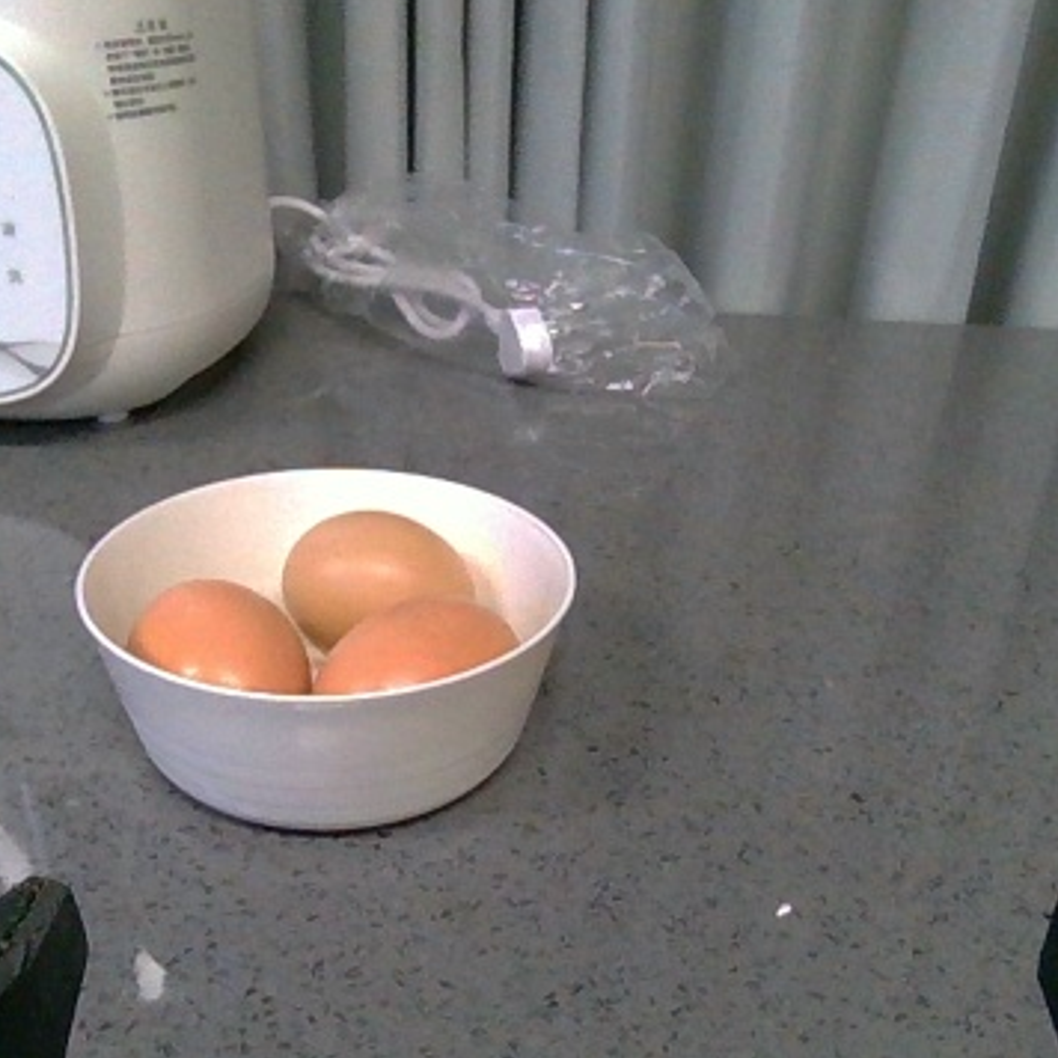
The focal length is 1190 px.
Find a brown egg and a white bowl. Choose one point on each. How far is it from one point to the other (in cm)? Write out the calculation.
Brown egg: pixel (215, 634), depth: about 26.9 cm
White bowl: pixel (286, 762), depth: about 25.0 cm
Offset across the image: about 3.3 cm
Depth offset = 26.9 - 25.0 = 1.9 cm
Straight-line distance = sqrt(offset across the image^2 + depth offset^2) = sqrt(3.3^2 + 1.9^2) = 3.8 cm
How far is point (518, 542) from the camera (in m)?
0.313
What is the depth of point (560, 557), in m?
0.294
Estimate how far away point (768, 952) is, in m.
0.245
